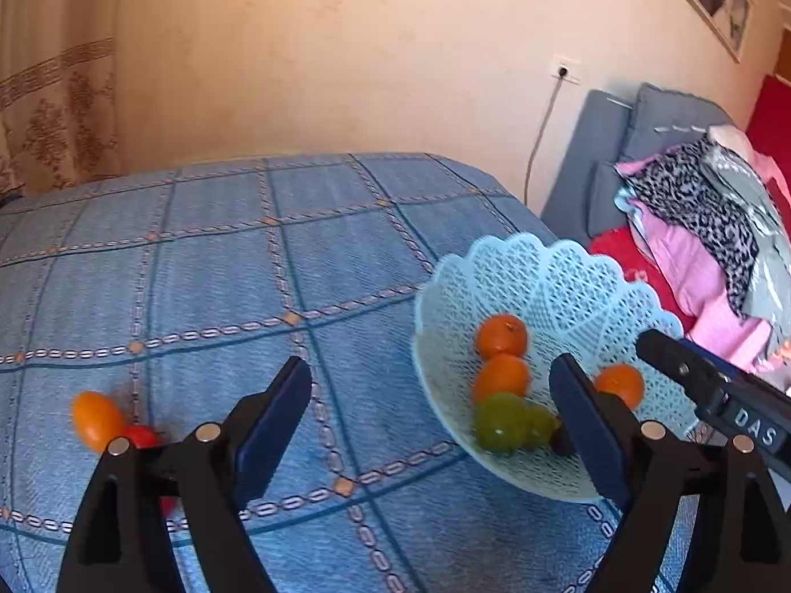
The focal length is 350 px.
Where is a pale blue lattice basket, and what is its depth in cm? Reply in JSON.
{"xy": [575, 302], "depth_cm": 29.0}
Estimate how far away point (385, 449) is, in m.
0.19
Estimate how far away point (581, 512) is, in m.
0.17
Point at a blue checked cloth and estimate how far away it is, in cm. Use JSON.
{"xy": [165, 292], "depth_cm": 22.3}
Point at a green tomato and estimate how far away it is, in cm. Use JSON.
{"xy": [502, 416], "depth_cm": 17.0}
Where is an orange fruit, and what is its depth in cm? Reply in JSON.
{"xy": [505, 372], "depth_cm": 20.4}
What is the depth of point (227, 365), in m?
0.20
